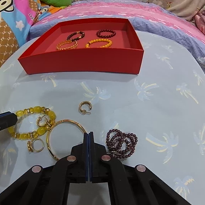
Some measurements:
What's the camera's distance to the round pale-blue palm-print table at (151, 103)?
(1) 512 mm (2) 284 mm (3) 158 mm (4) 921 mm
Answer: 3
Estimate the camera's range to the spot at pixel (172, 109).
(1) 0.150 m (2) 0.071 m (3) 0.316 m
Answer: 1
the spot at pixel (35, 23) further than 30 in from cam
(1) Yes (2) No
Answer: 2
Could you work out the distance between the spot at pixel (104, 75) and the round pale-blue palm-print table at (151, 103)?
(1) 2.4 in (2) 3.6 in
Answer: 2
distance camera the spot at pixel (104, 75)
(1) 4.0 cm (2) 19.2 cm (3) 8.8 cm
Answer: 2
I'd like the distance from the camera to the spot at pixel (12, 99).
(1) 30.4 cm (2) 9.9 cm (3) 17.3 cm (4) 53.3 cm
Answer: 3
